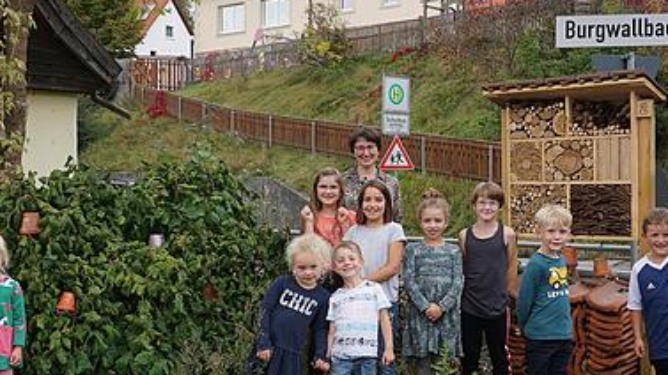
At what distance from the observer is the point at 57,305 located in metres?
5.51

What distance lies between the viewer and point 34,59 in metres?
12.4

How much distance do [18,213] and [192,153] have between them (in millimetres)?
1256

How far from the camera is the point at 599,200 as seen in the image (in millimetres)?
6872

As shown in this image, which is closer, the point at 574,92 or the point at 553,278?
the point at 553,278

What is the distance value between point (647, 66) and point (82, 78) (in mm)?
8347

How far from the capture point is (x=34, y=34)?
1237 cm

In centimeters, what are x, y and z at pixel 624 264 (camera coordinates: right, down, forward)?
(285, 76, 888)

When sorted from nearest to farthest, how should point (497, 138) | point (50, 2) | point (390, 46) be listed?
point (50, 2) → point (497, 138) → point (390, 46)

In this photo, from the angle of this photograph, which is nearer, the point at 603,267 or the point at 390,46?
the point at 603,267

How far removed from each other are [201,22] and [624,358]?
49939 millimetres

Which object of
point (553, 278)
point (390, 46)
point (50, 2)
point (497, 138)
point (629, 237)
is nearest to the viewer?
point (553, 278)

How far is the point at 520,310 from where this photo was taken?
563 centimetres

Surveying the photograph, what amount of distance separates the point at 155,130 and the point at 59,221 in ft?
94.4

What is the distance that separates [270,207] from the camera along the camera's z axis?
668 centimetres

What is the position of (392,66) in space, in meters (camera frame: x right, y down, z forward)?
(2.14, -4.44, 33.33)

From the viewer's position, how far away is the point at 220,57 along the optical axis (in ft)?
141

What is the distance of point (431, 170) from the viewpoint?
2374 centimetres

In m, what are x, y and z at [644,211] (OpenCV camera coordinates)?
(2.33, 0.18, 6.80)

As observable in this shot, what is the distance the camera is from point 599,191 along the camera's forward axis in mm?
6877

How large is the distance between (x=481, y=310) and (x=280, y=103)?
2901 centimetres

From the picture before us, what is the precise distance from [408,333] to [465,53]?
2482 cm

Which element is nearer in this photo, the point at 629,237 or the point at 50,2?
the point at 629,237
